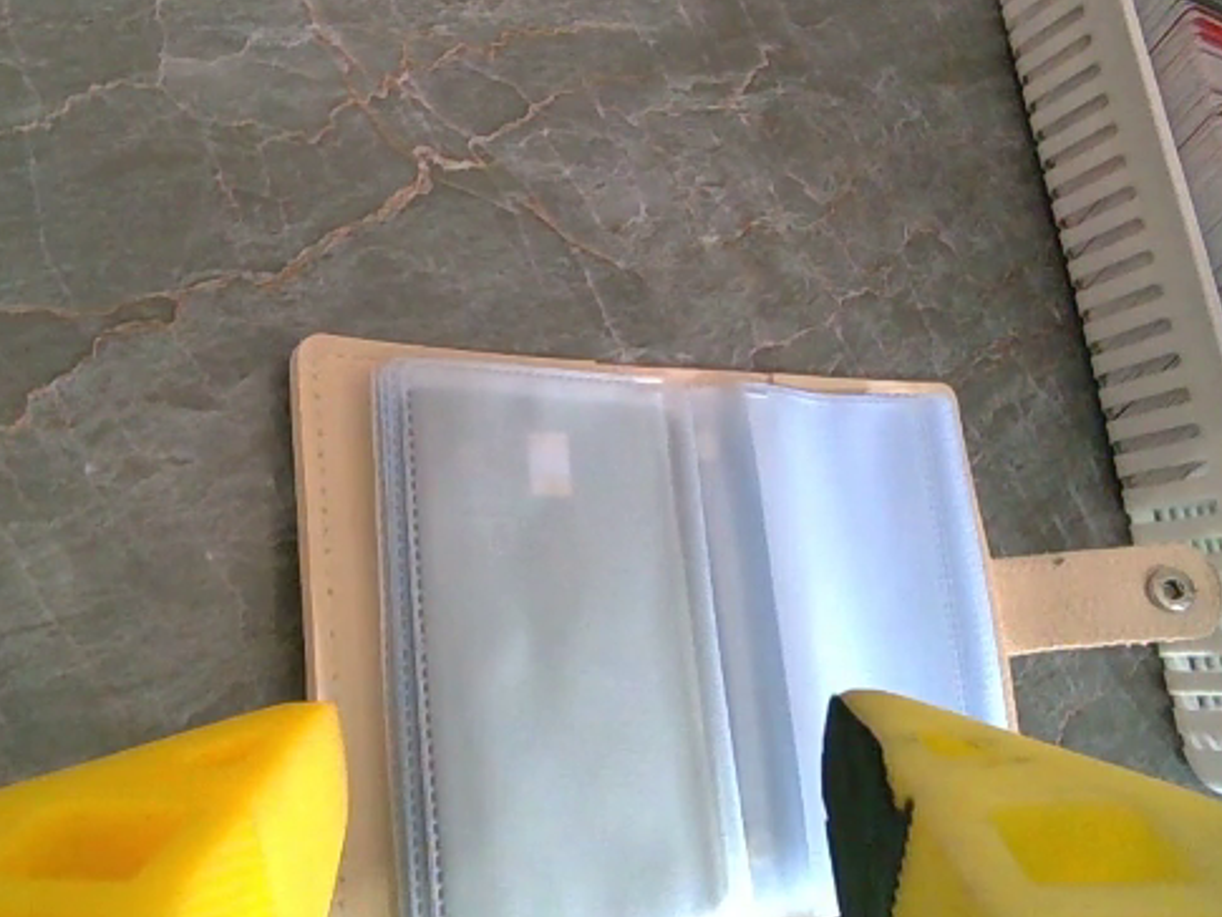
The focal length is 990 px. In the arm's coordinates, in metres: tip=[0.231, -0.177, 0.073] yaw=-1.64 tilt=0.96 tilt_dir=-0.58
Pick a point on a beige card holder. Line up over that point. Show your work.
Beige card holder: at (1097, 598)
Going straight down, the gripper lands at: (351, 746)
Error right in the picture ≈ 0.177 m
Error up in the picture ≈ 0.030 m
Picture right, in the arm's axes = (cos(yaw), sin(yaw)) = (cos(-1.64), sin(-1.64)) = (-0.069, -0.998)
Picture up, in the arm's axes = (-sin(yaw), cos(yaw)) = (0.998, -0.069)
Move = error right · picture right + error up · picture up = 0.177 · (-0.069, -0.998) + 0.030 · (0.998, -0.069) = (0.018, -0.179) m
Goal = tip + move = (0.231, -0.177) + (0.018, -0.179) = (0.249, -0.356) m
Length of the move = √(0.018² + (-0.179)²) = 0.180 m
Lined up to begin with (within 0.02 m)? 0.180 ≥ 0.02, so no
